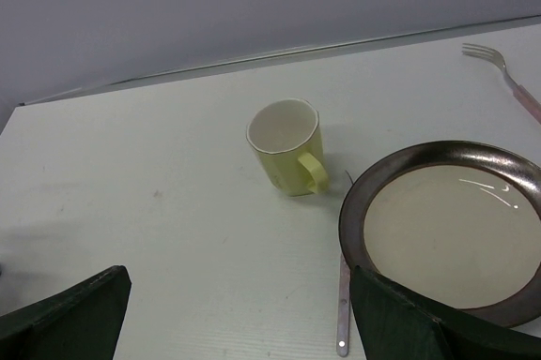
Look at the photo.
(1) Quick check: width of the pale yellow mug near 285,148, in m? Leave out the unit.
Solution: 0.074
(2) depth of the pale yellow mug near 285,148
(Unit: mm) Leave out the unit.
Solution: 419
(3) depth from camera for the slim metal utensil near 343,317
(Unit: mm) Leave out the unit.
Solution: 400
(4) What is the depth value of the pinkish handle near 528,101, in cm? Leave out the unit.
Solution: 44.6
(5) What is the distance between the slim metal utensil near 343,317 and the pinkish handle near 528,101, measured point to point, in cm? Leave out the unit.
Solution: 35.0
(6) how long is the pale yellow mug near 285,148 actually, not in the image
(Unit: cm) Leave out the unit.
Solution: 11.7
